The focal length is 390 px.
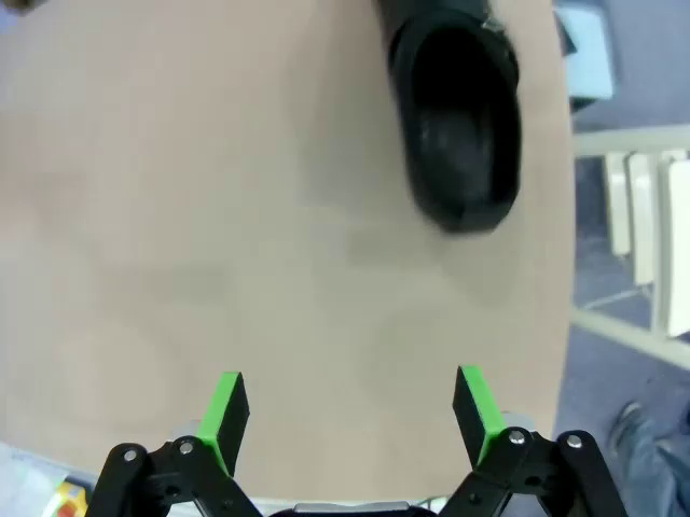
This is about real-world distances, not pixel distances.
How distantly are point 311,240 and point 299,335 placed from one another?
83 millimetres

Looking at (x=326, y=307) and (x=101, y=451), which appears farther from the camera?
(x=101, y=451)

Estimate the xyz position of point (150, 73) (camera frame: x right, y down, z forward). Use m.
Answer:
(-0.168, -0.165, 0.281)

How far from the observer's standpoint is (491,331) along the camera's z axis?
1.033ft

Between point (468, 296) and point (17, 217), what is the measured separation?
0.477 m

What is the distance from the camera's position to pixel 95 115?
0.963 ft

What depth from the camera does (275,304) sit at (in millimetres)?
325

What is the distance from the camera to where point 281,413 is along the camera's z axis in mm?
353

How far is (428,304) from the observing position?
313 mm

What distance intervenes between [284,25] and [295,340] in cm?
26.1

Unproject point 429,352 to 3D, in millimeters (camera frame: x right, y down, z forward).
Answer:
(72, 75, 325)

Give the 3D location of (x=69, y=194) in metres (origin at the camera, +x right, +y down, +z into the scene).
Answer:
(-0.272, -0.070, 0.316)

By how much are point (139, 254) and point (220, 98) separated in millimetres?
157

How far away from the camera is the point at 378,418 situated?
0.346m

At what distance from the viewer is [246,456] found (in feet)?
1.225

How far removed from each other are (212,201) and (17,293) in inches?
11.99

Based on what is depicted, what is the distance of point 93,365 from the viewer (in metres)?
0.365

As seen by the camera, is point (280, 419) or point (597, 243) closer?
point (280, 419)

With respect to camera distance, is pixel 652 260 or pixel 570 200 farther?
pixel 652 260

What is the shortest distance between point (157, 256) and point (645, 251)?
3.112ft

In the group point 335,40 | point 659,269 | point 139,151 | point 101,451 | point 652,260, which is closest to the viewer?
point 335,40

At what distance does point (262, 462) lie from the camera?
1.225ft

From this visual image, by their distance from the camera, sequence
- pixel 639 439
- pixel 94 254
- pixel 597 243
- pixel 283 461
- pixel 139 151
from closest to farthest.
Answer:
pixel 139 151
pixel 94 254
pixel 283 461
pixel 597 243
pixel 639 439
